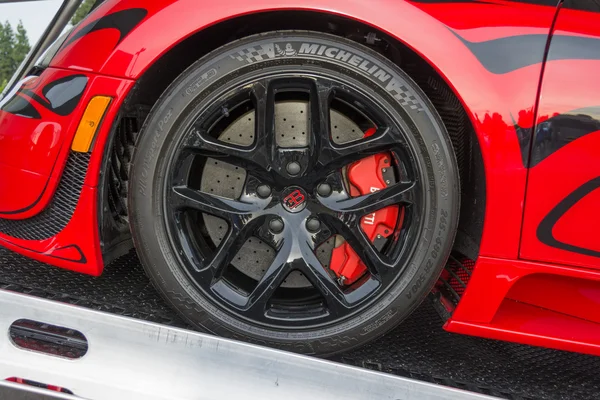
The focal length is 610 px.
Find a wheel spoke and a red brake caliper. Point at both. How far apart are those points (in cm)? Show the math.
Wheel spoke: at (212, 203), depth ≈ 124.5 cm
Red brake caliper: at (373, 222), depth ≈ 130.0 cm
Offset across the image ≈ 34.0 cm
Depth offset = 130.0 - 124.5 = 5.5 cm
Distance = √(offset across the image² + depth offset²) = √(34.0² + 5.5²) = 34.4 cm
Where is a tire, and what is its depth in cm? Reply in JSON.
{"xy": [345, 76], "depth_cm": 119.9}
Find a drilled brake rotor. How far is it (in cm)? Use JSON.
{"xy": [235, 181], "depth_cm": 131.6}
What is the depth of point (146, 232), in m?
1.226
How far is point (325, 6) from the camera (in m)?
1.158
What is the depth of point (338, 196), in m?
1.251
